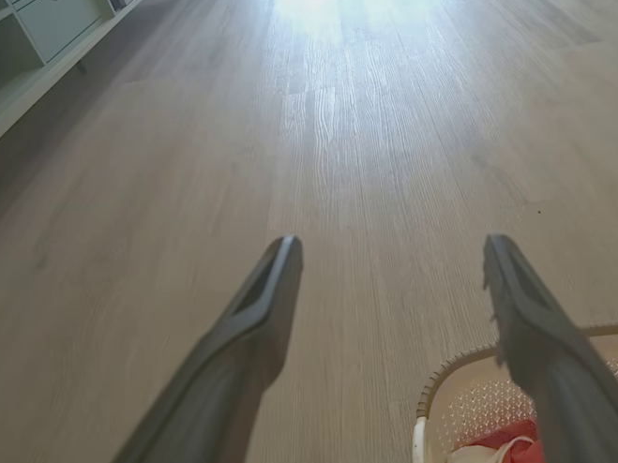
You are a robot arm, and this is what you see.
From the lens, point (290, 0) is about 192.0 centimetres away.
From the lens, point (67, 440) is about 68.0 centimetres away.
From the lens, point (2, 236) is about 109.3 centimetres away.
From the lens, point (162, 255) is about 90.4 centimetres away.
From the lens, point (545, 237) is about 67.1 centimetres away.
From the lens, point (498, 20) is about 130.9 centimetres away.
As far as I can tell, point (44, 22) is 129.0 centimetres from the camera.
